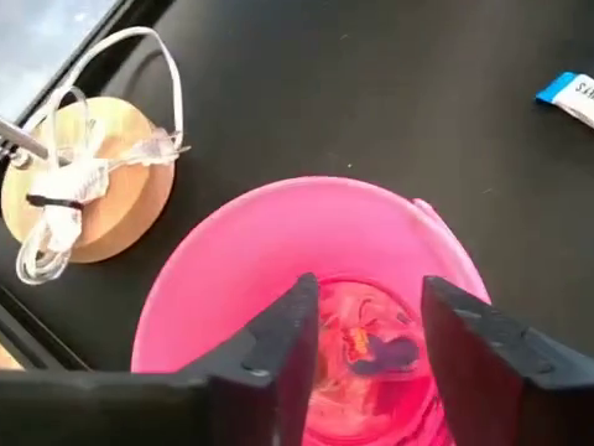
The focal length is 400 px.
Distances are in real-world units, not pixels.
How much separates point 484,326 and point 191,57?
0.387m

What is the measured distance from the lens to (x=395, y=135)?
1.004 feet

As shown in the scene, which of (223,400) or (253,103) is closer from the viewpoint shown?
(223,400)

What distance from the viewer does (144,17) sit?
42.1 centimetres

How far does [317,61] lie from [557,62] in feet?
0.621

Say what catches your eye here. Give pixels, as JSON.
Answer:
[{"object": "pink bowl", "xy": [307, 248]}]

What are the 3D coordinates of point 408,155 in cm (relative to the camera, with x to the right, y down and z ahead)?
(8.5, -5.1, 29.8)

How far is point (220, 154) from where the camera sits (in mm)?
342

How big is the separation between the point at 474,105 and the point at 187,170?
0.777 feet

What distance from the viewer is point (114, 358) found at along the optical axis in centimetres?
30.7

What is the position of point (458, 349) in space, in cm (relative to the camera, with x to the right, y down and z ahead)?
(3.1, 2.4, 7.4)

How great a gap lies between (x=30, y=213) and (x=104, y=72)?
0.170m

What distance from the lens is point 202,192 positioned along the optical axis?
334 mm

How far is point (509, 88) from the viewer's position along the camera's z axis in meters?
0.294

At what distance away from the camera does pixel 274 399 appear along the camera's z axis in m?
0.062

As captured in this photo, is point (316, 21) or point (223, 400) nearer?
point (223, 400)

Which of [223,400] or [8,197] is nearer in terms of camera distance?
[223,400]

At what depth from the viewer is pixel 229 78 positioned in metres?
0.367
